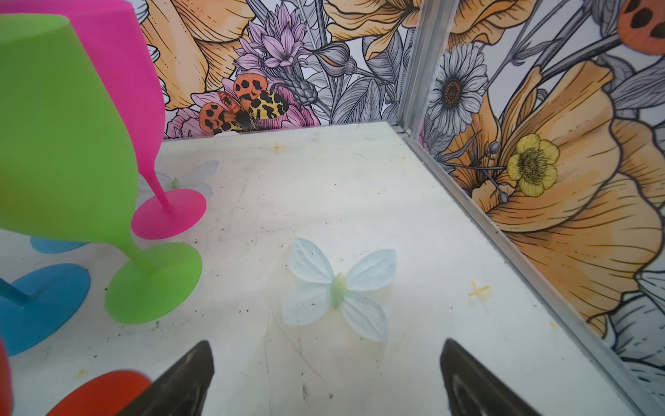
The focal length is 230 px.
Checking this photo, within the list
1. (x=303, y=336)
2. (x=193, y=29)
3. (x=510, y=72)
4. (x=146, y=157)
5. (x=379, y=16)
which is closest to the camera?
(x=303, y=336)

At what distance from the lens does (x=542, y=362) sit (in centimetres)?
16.9

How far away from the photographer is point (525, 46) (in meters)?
0.258

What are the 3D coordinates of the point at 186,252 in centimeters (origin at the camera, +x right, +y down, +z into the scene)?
(-13.4, 2.9, 22.4)

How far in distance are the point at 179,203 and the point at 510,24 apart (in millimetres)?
430

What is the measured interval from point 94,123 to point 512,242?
0.409m

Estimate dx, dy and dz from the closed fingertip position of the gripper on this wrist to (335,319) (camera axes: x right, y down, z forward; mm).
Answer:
(8, 24, 92)

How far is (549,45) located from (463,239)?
0.203m

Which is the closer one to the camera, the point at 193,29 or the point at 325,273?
the point at 325,273

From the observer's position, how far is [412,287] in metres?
0.206

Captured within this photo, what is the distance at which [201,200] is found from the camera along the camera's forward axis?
0.901ft

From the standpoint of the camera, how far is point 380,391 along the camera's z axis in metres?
0.155

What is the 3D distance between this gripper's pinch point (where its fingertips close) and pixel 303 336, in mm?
90

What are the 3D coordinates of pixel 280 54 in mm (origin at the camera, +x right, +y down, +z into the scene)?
(-71, -240, 361)

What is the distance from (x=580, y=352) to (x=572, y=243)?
115mm

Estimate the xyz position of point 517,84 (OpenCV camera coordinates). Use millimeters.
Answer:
(224, -148, 272)

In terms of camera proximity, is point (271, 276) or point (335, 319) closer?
point (335, 319)

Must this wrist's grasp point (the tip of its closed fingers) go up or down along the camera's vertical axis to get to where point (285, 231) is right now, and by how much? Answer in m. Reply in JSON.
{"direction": "up", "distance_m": 0.039}

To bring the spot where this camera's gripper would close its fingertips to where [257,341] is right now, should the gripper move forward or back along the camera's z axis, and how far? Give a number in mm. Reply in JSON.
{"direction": "forward", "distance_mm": 80}

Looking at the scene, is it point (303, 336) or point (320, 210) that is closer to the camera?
point (303, 336)

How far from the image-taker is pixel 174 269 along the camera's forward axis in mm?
211

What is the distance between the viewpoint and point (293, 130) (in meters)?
0.395

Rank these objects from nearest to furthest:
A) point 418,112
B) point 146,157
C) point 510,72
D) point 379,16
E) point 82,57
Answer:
point 82,57 < point 146,157 < point 510,72 < point 379,16 < point 418,112

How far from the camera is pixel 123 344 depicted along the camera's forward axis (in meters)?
0.171

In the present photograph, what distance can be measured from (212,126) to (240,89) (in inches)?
3.14

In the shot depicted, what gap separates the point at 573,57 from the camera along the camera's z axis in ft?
0.721

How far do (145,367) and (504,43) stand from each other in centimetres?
46.5
